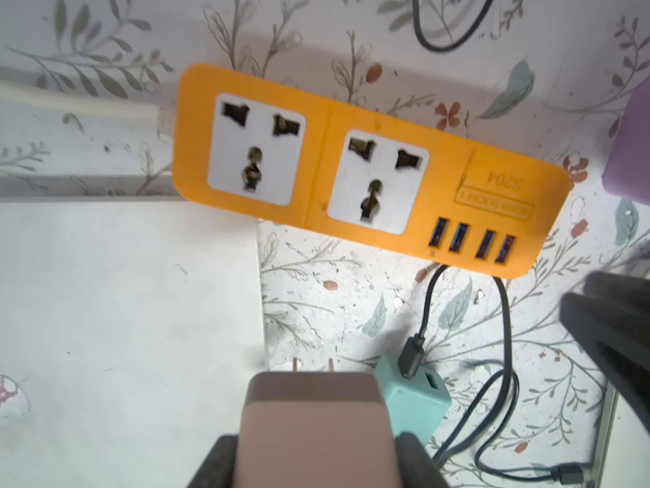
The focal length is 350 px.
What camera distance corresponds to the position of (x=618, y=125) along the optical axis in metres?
0.154

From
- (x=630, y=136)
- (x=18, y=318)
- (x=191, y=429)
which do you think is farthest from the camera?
(x=191, y=429)

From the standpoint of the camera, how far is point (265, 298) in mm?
184

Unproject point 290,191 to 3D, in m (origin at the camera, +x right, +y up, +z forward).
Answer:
(-0.014, 0.019, 0.136)

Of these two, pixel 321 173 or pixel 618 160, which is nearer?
pixel 321 173

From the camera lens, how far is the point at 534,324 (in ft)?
0.619

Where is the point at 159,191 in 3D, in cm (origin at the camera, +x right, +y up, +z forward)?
(-8.0, 2.3, 16.7)

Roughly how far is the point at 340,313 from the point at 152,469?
154 millimetres

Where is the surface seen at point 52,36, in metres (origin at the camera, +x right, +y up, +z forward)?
(-0.112, 0.079, 0.145)

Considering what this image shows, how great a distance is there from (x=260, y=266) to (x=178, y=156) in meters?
0.061

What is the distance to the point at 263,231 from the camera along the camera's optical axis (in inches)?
6.79

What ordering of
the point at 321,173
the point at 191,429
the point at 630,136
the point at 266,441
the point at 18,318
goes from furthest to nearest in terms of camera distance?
1. the point at 191,429
2. the point at 18,318
3. the point at 630,136
4. the point at 321,173
5. the point at 266,441

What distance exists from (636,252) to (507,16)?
0.128 m

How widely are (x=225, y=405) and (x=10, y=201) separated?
0.143 m

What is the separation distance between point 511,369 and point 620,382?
9.7 centimetres

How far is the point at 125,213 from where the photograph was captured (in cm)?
16.0

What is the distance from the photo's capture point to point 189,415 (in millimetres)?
199

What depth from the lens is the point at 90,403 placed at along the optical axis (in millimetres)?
196

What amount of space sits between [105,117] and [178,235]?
5.7 cm

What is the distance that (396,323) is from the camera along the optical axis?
0.189 metres

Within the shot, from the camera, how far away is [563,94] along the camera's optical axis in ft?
0.491

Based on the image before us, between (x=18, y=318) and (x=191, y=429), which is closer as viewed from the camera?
(x=18, y=318)
